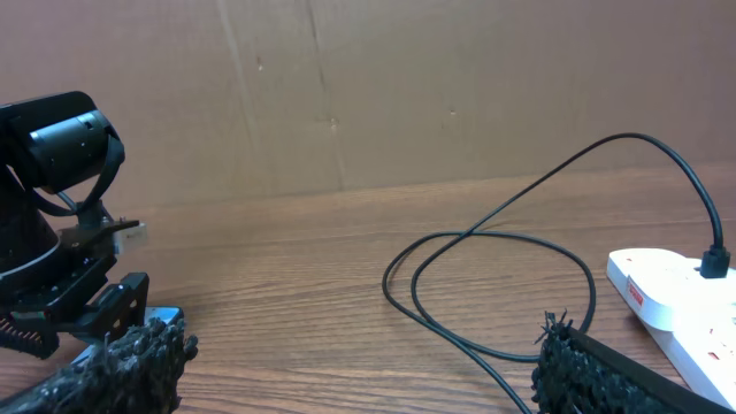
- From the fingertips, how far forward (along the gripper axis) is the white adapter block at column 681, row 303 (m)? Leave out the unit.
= 0.135
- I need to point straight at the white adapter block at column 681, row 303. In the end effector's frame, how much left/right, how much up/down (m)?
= right: 0.219 / down: 0.097
